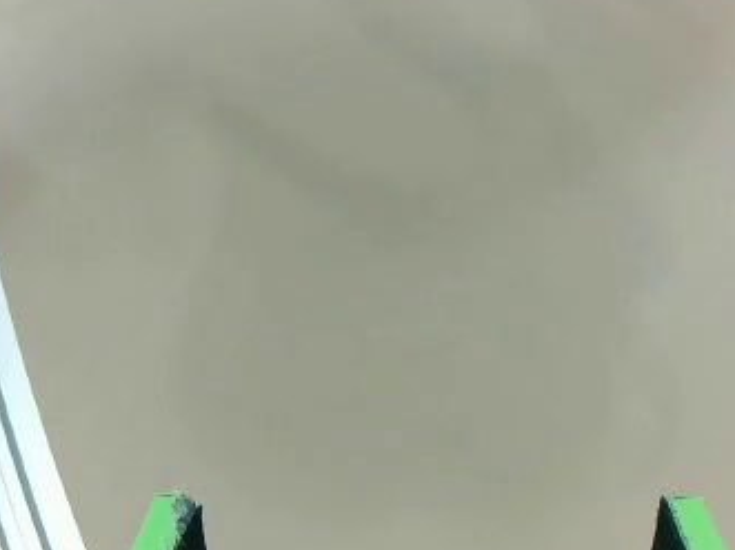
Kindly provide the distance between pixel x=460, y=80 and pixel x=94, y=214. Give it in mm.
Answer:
215
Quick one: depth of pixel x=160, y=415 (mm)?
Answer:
372
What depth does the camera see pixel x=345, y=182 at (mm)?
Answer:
417
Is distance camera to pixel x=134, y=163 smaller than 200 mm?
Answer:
no
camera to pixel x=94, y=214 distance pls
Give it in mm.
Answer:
420
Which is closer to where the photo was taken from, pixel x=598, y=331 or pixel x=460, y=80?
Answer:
pixel x=598, y=331
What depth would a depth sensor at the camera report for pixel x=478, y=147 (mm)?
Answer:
422
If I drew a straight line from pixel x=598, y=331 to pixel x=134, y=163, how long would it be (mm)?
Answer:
263
